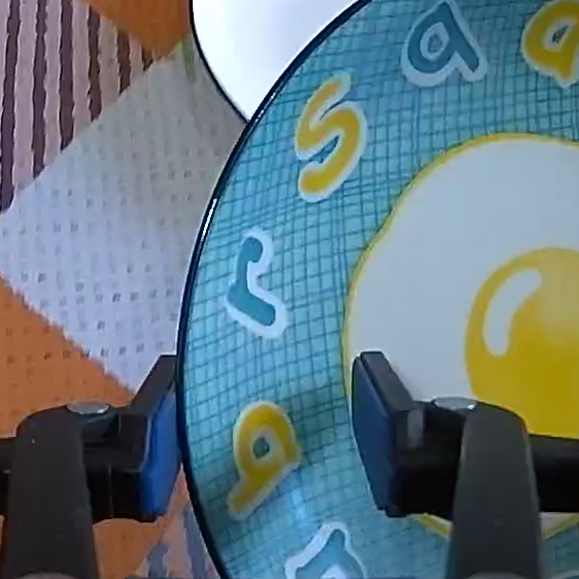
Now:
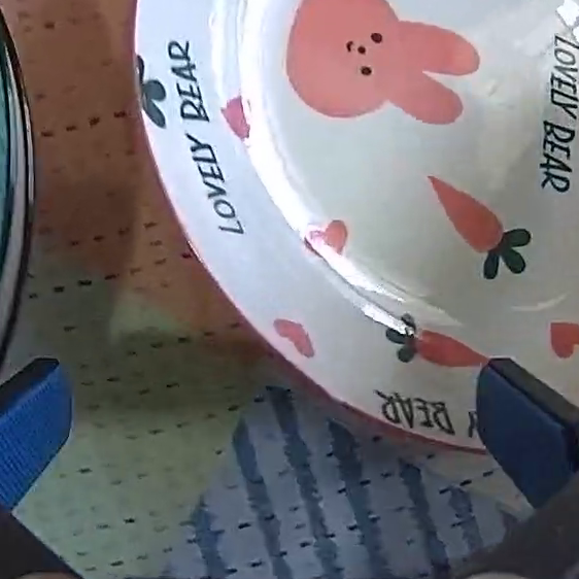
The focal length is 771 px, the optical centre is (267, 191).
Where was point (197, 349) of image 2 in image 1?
out of view
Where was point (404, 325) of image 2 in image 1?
out of view
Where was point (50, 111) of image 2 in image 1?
hidden
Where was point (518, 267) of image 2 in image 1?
out of view
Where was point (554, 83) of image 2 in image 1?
out of view
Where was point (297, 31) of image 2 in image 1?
out of view
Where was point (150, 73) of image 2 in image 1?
out of view
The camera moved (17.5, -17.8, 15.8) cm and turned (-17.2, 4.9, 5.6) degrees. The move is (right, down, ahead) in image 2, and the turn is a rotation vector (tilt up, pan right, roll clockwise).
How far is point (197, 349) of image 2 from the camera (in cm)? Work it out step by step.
In image 1: out of view, so can't triangulate
Depth ≈ 19.1 cm
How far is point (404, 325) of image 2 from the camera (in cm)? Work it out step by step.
In image 1: out of view, so can't triangulate
Depth ≈ 19.2 cm
